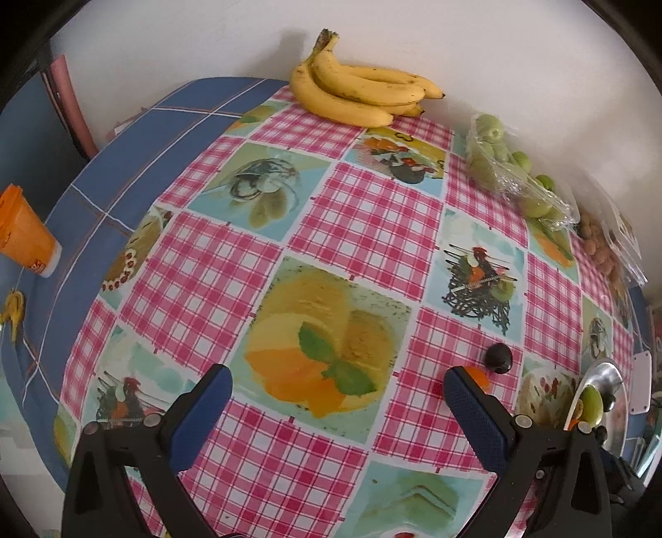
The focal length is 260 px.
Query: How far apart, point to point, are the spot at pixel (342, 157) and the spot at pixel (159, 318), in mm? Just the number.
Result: 244
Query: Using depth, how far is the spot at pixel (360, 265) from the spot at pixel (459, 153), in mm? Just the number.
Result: 251
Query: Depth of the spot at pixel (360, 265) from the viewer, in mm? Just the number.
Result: 207
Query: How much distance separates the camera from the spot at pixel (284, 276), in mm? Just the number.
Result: 197
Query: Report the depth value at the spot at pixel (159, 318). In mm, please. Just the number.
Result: 173
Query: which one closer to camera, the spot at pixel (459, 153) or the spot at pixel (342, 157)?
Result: spot at pixel (342, 157)
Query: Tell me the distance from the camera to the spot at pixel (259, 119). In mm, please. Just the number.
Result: 278
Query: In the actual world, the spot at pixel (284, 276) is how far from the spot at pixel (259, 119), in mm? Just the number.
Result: 245
